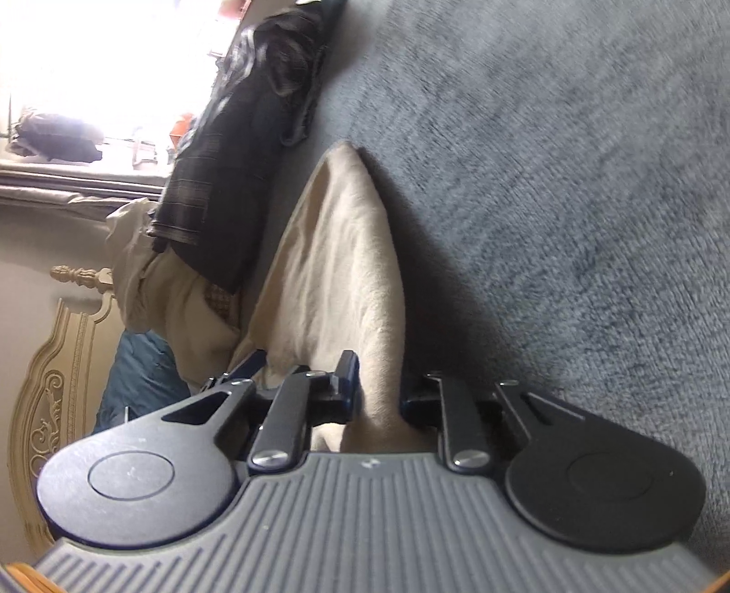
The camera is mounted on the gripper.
Q1. How far off is the point at (534, 112) from whoever took this picture?
A1. 0.125 metres.

Q2. Can you estimate how far the point at (476, 81) is from the point at (564, 351)?
A2. 0.148 metres.

Q3. Which is farther from the spot the photo was taken from, the point at (422, 337) or the point at (326, 413)?
A3. The point at (422, 337).

Q4. What is the Euclidean distance between the point at (534, 112) and the point at (659, 350)?
A4. 0.112 metres.

Q5. How far from the camera would you say the point at (476, 81) is?
A5. 0.156 metres.

Q6. Tell me whether the point at (564, 351) is closer to the camera than the point at (659, 350). Write 1 for yes and 0 for no.
A6. 0

Q7. Tell me how far into the scene the point at (414, 61) sits, measured from the camera.
A7. 0.209 metres.

